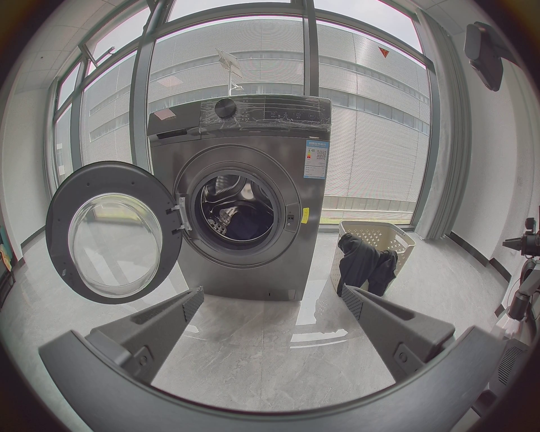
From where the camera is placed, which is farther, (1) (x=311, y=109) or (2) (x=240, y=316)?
(2) (x=240, y=316)

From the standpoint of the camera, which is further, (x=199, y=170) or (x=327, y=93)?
(x=327, y=93)

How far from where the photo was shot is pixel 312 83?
0.769 metres

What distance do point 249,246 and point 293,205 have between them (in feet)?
0.793

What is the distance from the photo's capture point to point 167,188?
1.478 feet

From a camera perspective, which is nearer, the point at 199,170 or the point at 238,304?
the point at 199,170

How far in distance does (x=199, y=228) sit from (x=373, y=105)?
1.595 meters

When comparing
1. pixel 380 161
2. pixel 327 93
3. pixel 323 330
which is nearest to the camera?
pixel 323 330

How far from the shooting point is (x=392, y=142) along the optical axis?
3.419 feet

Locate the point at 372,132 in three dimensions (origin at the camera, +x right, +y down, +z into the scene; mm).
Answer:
(914, -739, 1023)

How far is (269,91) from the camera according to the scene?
90.7cm

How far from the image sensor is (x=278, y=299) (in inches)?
25.84

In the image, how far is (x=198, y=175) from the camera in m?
0.434

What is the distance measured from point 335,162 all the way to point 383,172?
535 millimetres

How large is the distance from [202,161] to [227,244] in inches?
13.05

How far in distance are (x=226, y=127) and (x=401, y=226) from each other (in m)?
1.956

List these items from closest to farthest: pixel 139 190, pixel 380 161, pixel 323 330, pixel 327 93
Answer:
pixel 139 190 → pixel 323 330 → pixel 327 93 → pixel 380 161

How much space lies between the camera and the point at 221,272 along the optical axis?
594 millimetres

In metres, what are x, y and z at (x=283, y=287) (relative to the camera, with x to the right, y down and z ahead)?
(0.059, 0.318, 0.614)

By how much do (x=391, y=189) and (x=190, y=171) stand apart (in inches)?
67.93

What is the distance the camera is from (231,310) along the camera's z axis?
24.25 inches

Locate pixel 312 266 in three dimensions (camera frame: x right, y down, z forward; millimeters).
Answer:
(282, 335, 916)

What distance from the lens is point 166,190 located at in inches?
16.29
